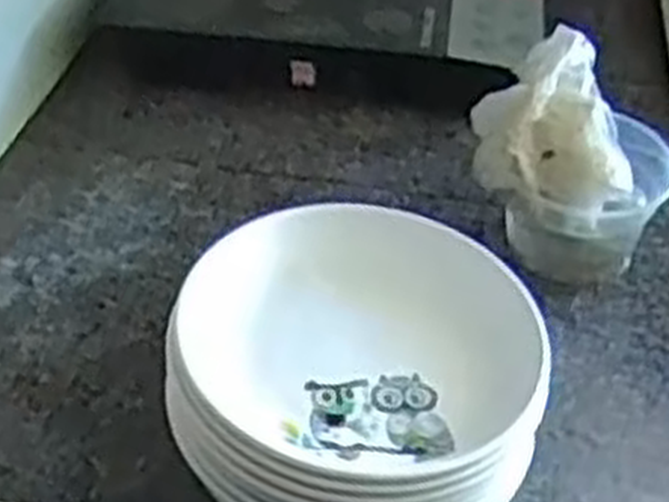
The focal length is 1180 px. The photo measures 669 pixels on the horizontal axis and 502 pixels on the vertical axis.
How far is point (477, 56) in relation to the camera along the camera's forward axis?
3.035 ft

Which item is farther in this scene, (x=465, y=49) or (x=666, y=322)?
(x=465, y=49)

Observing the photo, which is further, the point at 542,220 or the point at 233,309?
the point at 542,220

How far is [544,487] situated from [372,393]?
0.128m

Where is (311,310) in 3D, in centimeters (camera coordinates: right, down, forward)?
(-1.3, 3.3, 66.9)

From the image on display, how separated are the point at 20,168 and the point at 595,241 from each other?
43.7cm

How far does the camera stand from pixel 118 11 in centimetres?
94.3

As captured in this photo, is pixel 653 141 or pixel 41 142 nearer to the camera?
pixel 653 141

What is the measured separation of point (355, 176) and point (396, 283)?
9.20 inches

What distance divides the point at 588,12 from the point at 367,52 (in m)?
0.245

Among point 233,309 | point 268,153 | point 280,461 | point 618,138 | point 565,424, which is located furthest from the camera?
point 268,153

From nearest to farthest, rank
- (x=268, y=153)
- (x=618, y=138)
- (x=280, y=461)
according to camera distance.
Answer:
(x=280, y=461) < (x=618, y=138) < (x=268, y=153)

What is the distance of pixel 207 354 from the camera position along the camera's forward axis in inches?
24.19

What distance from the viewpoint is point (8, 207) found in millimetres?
866

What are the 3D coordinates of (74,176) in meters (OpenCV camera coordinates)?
(-0.199, -0.057, 0.895)

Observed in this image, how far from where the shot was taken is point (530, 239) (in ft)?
2.724

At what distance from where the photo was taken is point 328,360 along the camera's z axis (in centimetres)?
64.9

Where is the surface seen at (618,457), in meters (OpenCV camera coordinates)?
(0.168, 0.121, 0.712)

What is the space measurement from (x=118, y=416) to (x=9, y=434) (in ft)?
0.212

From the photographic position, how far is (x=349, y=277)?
68.8 centimetres

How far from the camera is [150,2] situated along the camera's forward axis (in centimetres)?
96.6

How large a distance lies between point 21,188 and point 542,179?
1.279 feet

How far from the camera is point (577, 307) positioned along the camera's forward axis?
80.1cm
